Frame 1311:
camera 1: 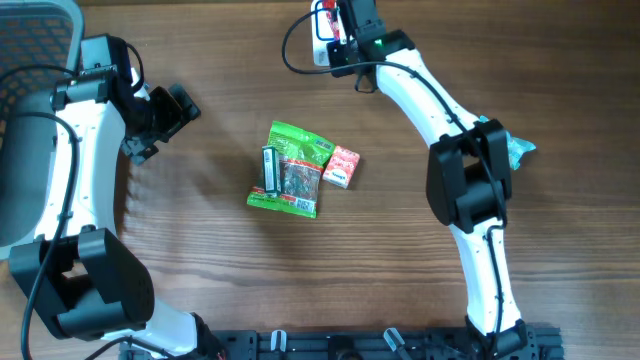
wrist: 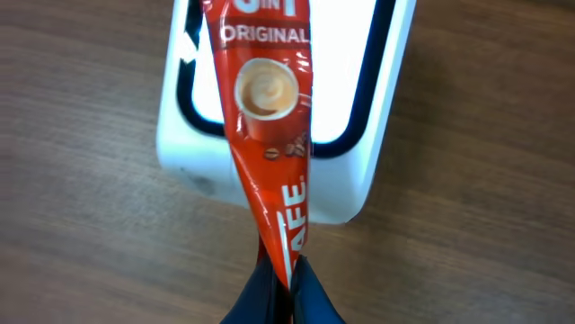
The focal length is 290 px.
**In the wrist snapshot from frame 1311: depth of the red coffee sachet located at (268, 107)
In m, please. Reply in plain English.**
That's 0.068 m.

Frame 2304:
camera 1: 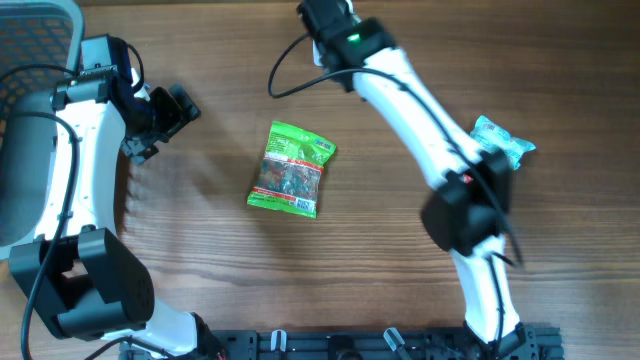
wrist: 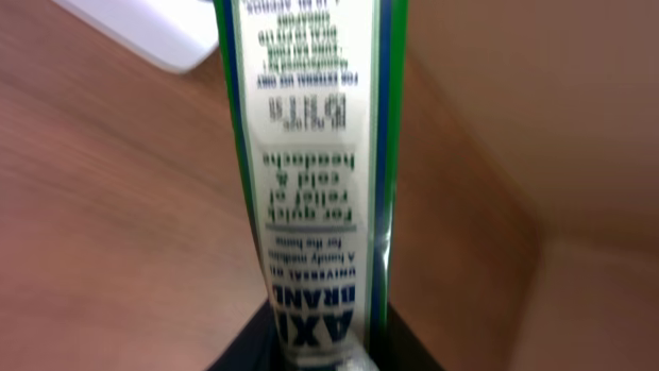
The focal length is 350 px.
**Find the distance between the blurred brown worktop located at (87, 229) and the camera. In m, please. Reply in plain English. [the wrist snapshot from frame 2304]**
Depth: 0.208 m.

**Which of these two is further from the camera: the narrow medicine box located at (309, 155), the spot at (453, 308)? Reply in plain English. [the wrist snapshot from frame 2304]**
The more distant is the spot at (453, 308).

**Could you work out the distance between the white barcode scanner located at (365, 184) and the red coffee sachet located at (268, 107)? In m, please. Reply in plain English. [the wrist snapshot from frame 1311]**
About 0.060 m, straight-line.

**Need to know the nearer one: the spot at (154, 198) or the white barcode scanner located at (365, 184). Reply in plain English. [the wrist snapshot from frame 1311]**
The white barcode scanner located at (365, 184) is nearer the lens.

